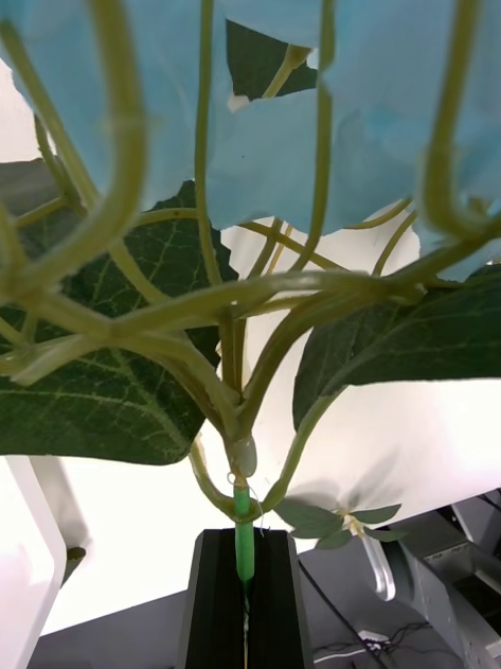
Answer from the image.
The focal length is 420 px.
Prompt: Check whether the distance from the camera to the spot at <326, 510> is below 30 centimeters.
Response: No.

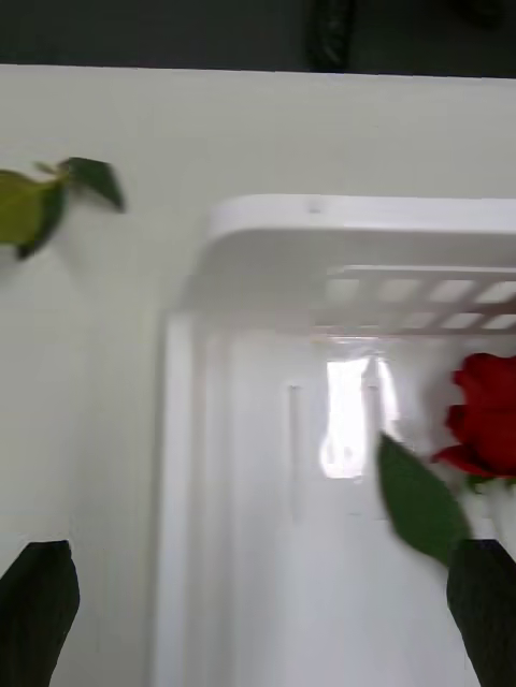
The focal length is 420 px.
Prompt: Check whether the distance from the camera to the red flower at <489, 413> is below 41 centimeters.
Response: Yes.

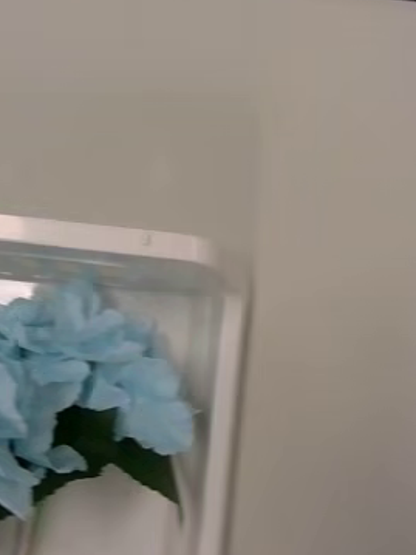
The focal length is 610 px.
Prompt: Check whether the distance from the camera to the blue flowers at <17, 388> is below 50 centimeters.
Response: Yes.

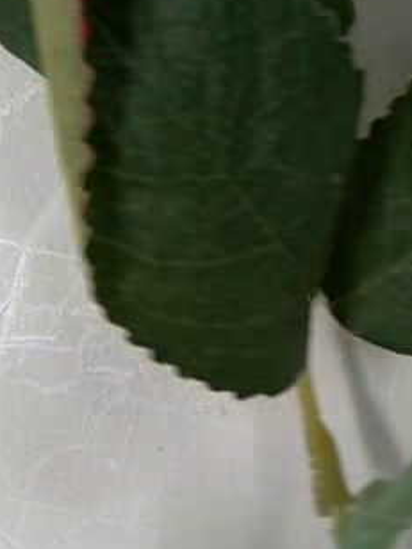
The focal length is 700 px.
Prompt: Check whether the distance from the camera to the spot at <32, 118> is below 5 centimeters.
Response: No.

